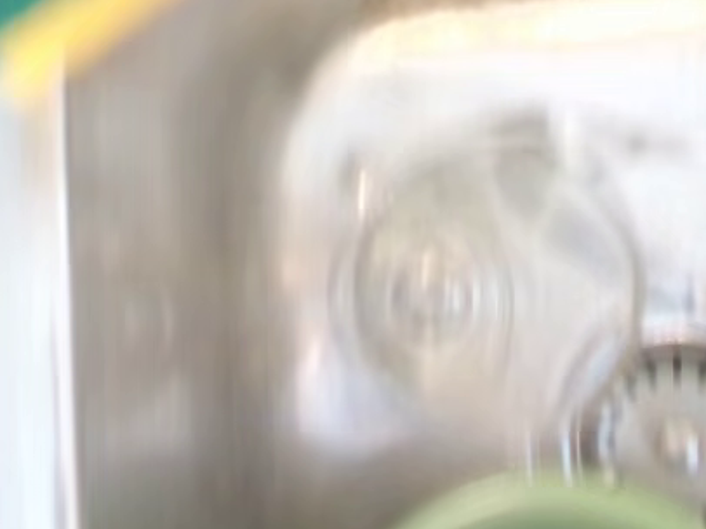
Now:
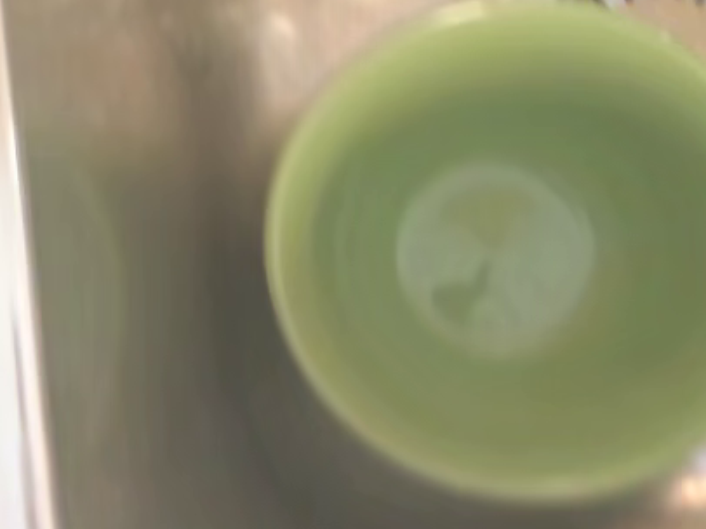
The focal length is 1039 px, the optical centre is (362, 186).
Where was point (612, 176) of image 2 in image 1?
out of view
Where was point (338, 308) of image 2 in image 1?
out of view
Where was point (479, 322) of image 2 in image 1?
out of view
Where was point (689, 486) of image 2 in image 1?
out of view
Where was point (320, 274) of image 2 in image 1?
out of view
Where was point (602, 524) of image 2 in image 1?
out of view
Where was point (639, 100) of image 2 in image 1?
out of view
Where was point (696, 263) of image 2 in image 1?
out of view
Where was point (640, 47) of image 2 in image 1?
out of view
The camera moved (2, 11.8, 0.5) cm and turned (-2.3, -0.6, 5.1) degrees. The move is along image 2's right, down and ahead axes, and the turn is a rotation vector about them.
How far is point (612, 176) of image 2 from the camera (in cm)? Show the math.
In image 1: out of view, so can't triangulate
Depth by eye ≈ 34.8 cm
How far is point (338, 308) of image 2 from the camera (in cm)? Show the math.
In image 1: out of view, so can't triangulate
Depth by eye ≈ 32.1 cm
